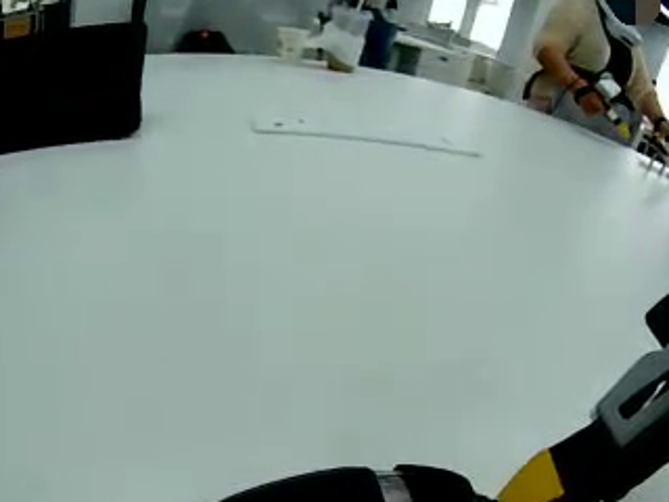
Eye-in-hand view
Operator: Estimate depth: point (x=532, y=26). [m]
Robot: 5.104 meters
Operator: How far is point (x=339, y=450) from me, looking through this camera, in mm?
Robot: 172 millimeters
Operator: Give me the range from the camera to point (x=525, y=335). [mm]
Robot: 264 millimeters
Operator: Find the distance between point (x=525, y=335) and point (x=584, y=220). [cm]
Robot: 30.2 centimeters
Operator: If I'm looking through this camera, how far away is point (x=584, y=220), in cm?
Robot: 48.5 centimeters
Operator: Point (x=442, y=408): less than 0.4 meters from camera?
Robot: yes
